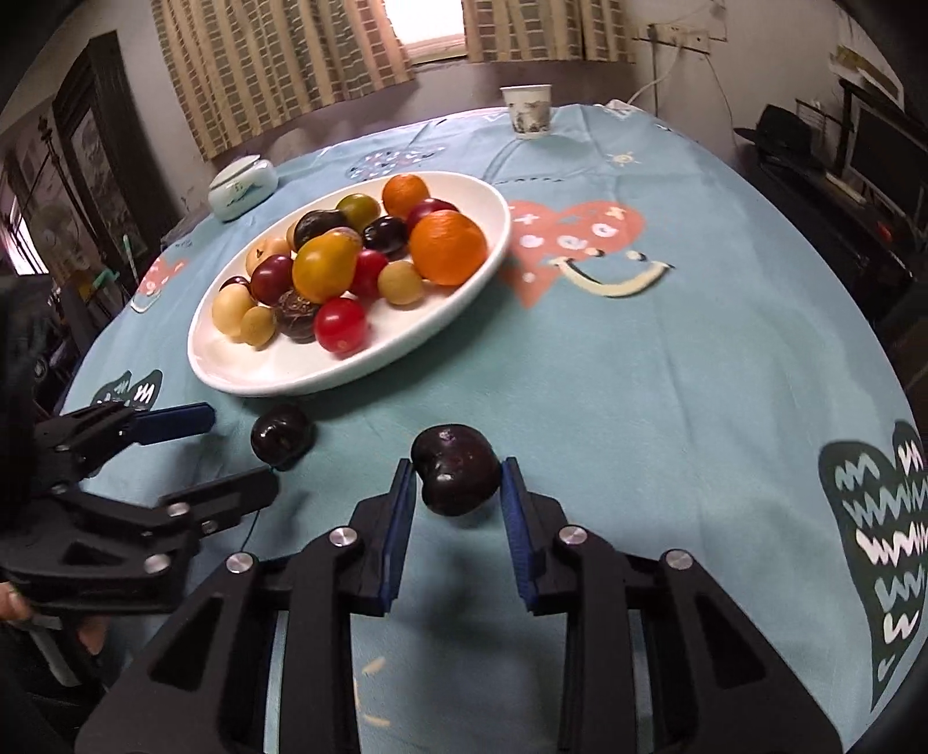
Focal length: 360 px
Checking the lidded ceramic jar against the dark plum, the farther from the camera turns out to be the lidded ceramic jar.
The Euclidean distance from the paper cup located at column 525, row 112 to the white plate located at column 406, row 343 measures 43 centimetres.
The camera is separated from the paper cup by 38 centimetres.
